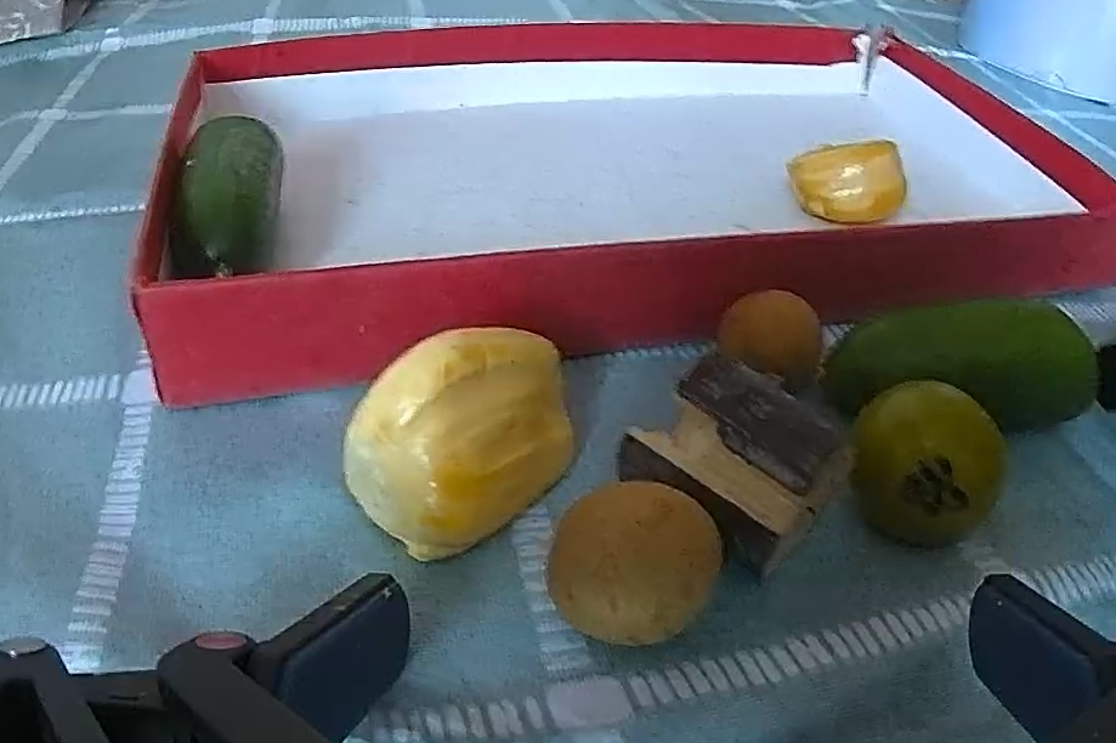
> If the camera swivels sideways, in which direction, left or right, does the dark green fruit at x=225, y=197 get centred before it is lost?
left
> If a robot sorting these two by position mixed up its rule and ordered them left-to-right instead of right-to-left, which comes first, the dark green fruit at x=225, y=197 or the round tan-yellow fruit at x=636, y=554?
the dark green fruit
